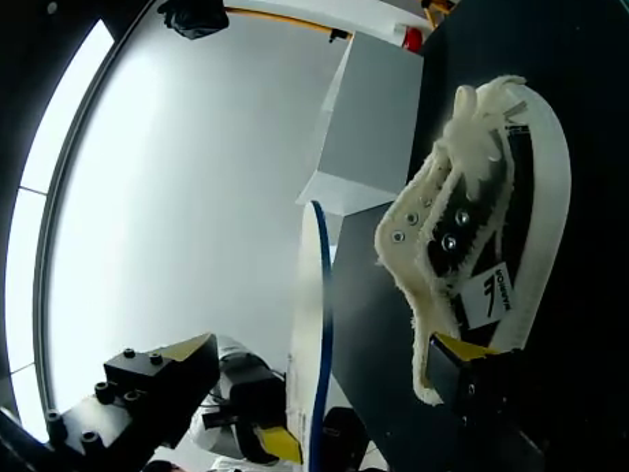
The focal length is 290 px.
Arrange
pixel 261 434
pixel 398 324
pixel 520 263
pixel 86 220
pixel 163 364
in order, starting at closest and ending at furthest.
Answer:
1. pixel 163 364
2. pixel 520 263
3. pixel 261 434
4. pixel 398 324
5. pixel 86 220

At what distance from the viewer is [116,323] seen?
1394mm

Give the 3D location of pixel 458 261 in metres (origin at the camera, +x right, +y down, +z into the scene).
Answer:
(0.080, 0.014, 0.146)

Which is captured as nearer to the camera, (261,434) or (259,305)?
(261,434)

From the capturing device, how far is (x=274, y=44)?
1673 mm

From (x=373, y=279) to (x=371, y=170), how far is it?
18.1 centimetres

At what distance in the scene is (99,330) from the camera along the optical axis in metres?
1.363

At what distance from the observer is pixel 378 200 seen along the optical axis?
0.493 metres

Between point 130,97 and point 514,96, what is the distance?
7.021 feet

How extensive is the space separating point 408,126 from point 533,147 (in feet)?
1.043

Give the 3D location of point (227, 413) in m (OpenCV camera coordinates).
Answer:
(-0.090, 0.181, 0.244)

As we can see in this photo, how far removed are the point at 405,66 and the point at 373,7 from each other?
184.4 centimetres

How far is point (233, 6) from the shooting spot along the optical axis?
1.761 metres

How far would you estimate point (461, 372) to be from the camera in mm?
75

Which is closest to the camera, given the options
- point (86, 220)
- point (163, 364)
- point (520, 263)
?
point (163, 364)

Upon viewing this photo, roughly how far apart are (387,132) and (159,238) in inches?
58.19

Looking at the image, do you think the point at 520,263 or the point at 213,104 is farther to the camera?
the point at 213,104

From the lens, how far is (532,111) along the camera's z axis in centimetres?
13.9

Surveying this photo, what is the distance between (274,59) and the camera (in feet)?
5.459

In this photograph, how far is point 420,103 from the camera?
0.430 m

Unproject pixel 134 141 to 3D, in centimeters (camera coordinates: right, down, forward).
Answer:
(-114.8, -59.9, 150.2)

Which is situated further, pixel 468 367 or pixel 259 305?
pixel 259 305

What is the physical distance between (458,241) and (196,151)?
5.548ft
